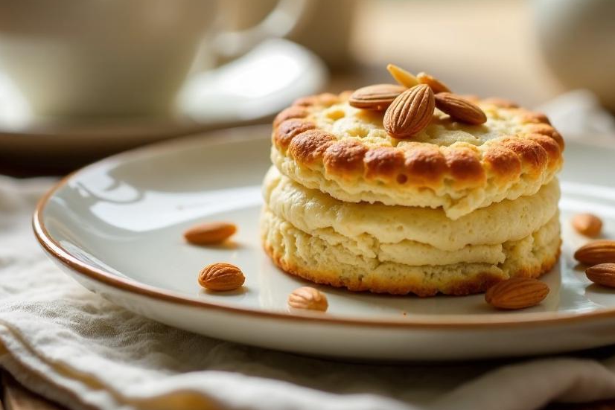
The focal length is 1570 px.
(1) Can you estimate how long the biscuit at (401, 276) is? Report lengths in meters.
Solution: 0.077 meters end to end.
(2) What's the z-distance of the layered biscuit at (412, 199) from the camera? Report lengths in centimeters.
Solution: It's about 41.4 centimeters away.
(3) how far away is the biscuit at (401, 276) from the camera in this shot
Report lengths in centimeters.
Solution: 42.1 centimeters or so.
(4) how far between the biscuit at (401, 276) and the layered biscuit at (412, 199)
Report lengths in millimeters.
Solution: They're about 22 millimeters apart.
